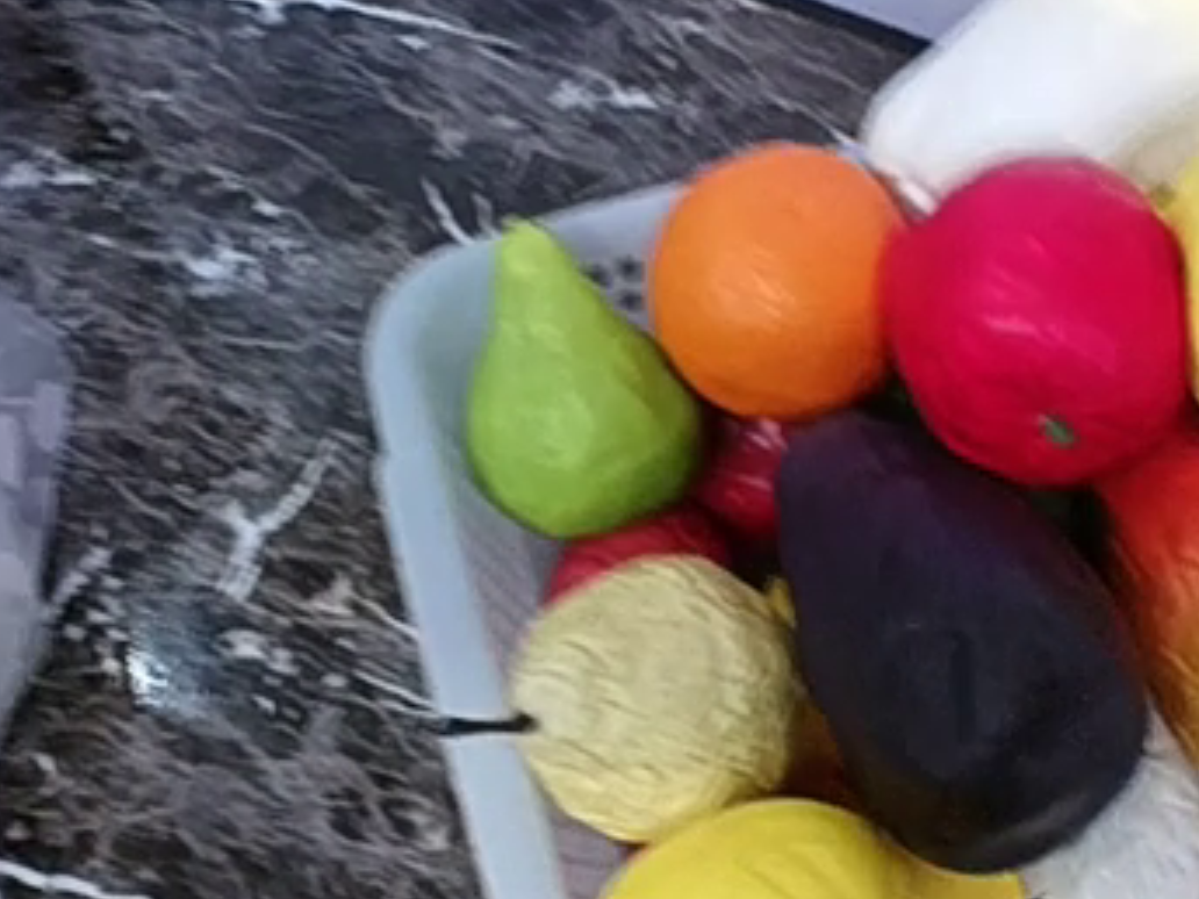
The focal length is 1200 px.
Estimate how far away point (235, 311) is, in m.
0.469
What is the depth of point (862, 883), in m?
0.220
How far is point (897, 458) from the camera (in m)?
0.274
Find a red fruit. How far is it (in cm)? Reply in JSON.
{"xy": [1040, 343], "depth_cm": 23.7}
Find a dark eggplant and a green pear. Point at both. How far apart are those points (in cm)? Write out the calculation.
Dark eggplant: pixel (963, 642), depth ≈ 22.2 cm
Green pear: pixel (583, 423), depth ≈ 31.3 cm
Difference across the image ≈ 8.1 cm
Depth difference = 31.3 - 22.2 = 9.1 cm
Distance = √(difference across the image² + depth difference²) = √(8.1² + 9.1²) = 12.2 cm
